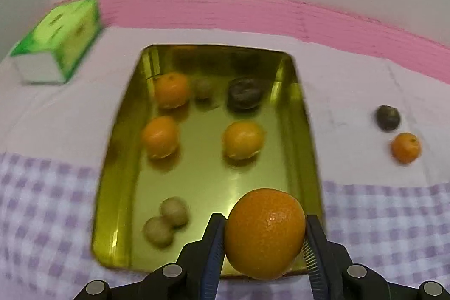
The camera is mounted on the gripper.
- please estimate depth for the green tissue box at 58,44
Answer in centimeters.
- 24.6 centimeters
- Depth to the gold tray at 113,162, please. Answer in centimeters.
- 21.0 centimeters
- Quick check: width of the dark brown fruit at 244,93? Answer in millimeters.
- 40 millimeters
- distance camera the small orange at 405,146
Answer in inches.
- 11.5 inches
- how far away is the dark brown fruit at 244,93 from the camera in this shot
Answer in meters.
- 0.295 meters
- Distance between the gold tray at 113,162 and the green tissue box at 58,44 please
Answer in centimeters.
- 20.8 centimeters
